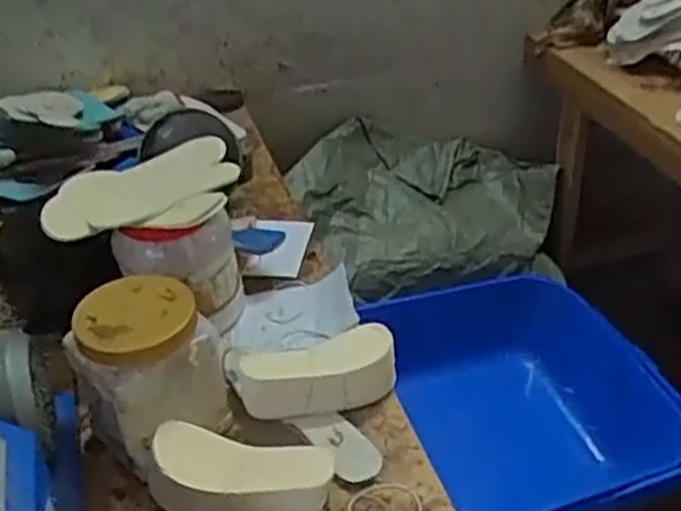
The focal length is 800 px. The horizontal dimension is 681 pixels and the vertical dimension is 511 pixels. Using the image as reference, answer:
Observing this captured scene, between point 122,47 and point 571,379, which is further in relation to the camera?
point 571,379

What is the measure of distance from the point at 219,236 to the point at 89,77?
2.448ft

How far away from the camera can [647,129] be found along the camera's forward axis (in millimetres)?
1301

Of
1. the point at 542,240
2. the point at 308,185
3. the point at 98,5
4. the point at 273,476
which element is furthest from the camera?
the point at 542,240

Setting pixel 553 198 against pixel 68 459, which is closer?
pixel 68 459

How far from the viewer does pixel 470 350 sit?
168.7cm

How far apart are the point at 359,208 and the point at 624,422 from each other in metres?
0.716

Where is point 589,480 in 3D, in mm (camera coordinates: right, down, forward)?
(522, 470, 1651)

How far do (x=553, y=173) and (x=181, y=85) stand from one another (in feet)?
2.746

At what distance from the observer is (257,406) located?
34.47 inches

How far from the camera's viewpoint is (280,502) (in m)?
0.768

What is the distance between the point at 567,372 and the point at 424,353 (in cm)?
32.8

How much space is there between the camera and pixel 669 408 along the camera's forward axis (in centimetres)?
161.9

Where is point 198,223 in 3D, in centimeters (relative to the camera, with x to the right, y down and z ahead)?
(-16.2, -3.7, 91.4)

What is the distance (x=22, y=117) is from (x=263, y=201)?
417mm

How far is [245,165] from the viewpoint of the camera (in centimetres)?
128.8

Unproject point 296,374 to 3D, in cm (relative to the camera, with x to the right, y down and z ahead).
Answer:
(-4.6, 12.6, 84.6)

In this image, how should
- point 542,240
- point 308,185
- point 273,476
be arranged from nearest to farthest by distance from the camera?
point 273,476, point 308,185, point 542,240

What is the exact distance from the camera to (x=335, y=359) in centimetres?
86.6

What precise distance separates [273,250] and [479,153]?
91.5 centimetres

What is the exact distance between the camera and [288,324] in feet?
3.356

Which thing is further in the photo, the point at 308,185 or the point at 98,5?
the point at 308,185

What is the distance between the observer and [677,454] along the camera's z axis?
161.8 cm
